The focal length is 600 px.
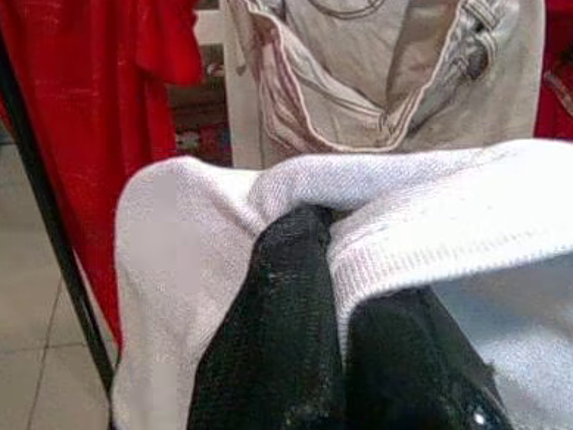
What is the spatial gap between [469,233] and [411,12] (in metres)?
0.522

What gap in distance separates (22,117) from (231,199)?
0.588 metres

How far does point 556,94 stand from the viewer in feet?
2.099

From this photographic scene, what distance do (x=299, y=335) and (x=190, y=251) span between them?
63 millimetres

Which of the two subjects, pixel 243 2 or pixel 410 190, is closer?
pixel 410 190

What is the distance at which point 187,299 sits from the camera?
125mm

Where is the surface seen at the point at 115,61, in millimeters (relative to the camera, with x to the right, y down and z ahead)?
(-152, -137, 523)

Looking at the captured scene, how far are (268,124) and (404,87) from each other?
0.141m

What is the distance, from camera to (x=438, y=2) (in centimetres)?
53.0

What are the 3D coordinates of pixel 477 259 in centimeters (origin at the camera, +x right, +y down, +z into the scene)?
(2.3, 0.5, 7.1)

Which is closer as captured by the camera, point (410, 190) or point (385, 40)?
point (410, 190)

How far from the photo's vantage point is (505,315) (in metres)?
0.091

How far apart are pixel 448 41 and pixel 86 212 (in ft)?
1.463

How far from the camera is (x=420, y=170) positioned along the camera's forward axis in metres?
0.091

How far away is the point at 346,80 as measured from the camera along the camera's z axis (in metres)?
0.634

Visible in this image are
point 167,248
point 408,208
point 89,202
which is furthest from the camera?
point 89,202

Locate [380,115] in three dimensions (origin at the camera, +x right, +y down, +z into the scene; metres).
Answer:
(0.099, -0.105, 0.627)

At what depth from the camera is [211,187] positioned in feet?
0.372

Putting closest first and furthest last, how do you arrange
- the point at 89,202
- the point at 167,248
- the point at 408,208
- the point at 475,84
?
the point at 408,208 → the point at 167,248 → the point at 475,84 → the point at 89,202

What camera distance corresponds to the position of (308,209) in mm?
91

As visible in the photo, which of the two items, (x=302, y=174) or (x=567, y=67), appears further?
(x=567, y=67)

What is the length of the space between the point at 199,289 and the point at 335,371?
65mm

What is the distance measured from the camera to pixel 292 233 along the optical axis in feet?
0.253
